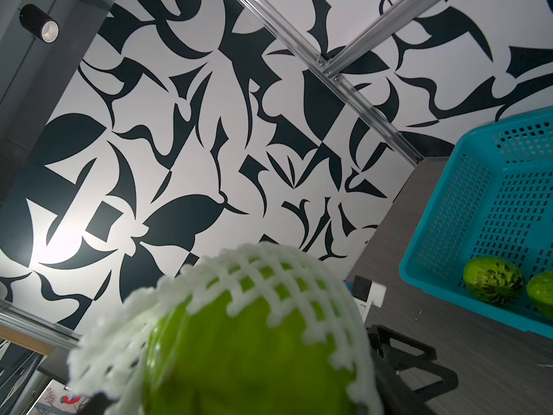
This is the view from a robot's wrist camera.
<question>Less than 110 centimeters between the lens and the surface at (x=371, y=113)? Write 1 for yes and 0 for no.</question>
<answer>1</answer>
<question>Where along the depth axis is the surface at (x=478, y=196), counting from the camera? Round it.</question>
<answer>54 centimeters</answer>
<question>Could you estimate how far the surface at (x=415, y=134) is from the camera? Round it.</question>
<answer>73 centimeters</answer>
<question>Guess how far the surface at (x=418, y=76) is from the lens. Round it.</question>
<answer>56 centimeters</answer>
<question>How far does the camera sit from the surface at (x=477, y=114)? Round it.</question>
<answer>56 centimeters</answer>
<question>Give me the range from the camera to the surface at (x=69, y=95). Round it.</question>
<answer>52 centimeters</answer>
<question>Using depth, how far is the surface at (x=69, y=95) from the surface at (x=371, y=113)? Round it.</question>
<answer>82 centimeters</answer>
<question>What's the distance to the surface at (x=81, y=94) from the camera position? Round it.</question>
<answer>53 centimeters</answer>
